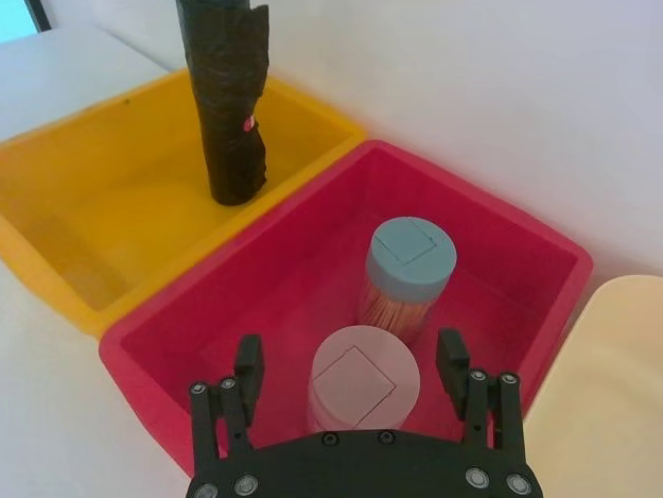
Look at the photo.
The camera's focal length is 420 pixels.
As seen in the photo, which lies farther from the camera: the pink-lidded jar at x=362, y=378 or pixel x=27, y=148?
pixel x=27, y=148
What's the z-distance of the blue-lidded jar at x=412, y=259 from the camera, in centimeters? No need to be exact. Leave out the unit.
23
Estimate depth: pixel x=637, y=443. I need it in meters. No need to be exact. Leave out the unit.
0.25
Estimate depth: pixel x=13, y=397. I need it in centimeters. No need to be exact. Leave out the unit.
25
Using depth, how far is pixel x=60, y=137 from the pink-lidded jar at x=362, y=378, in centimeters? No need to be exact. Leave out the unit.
29
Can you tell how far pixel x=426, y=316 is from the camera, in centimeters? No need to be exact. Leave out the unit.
26
